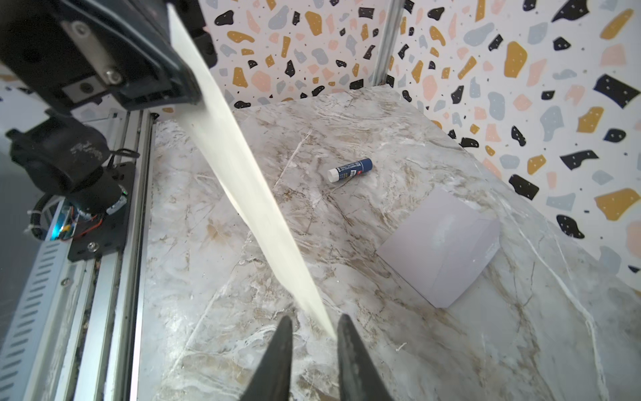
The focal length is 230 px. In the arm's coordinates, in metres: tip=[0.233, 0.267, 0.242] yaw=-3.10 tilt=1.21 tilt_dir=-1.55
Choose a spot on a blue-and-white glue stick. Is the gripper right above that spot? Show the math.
Blue-and-white glue stick: pixel (361, 166)
Where the gripper would land: (301, 385)
Error right in the image ≈ 0.114 m
Error up in the image ≈ 0.336 m
Image right, in the arm's axes = (cos(yaw), sin(yaw)) = (cos(-3.10), sin(-3.10)) = (-0.999, -0.042)
Image up, in the arm's axes = (-sin(yaw), cos(yaw)) = (0.042, -0.999)
Move = error right × image right + error up × image up = 0.114 × (-0.999, -0.042) + 0.336 × (0.042, -0.999) = (-0.100, -0.340) m
New position = tip + move = (0.233, 0.267) + (-0.100, -0.340) = (0.133, -0.073) m
Distance to move = √((-0.100)² + (-0.340)²) = 0.354 m
Lined up (within 0.02 m)? 0.354 ≥ 0.02, so no
